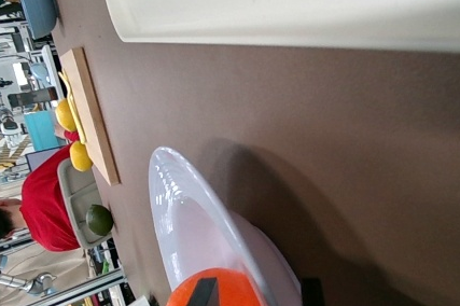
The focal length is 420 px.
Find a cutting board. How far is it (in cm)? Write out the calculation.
Position in the image: (73, 61)
Endpoints: (70, 50), (108, 183)
Apparent span = √((108 − 70)² + (183 − 50)²) = 138 px
True span ≈ 23.5 cm
Distance = focal length × true span ÷ apparent span = 420 × 23.5 ÷ 138 = 71.5 cm
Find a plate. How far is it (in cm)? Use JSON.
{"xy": [200, 236], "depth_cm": 27.2}
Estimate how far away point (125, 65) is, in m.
0.424
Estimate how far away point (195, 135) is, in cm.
28.7
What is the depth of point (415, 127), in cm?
11.5
